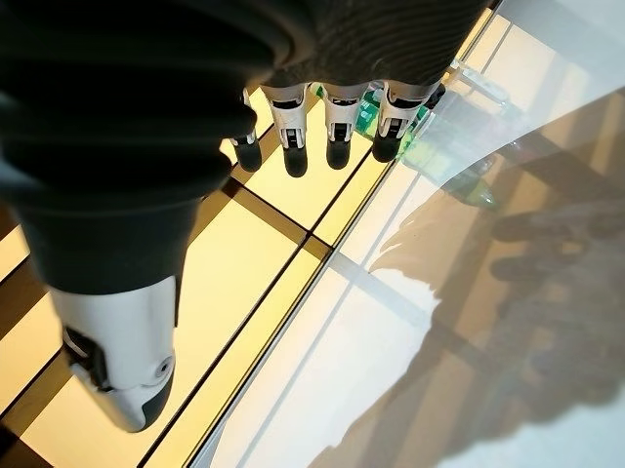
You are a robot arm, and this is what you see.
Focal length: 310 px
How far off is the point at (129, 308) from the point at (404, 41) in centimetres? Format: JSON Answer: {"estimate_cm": 9.0}
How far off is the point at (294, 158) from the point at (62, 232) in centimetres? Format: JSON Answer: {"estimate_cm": 14.7}
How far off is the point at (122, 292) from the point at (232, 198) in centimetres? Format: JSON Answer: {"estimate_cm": 65.0}
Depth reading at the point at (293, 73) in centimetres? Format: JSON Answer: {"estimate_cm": 9.0}
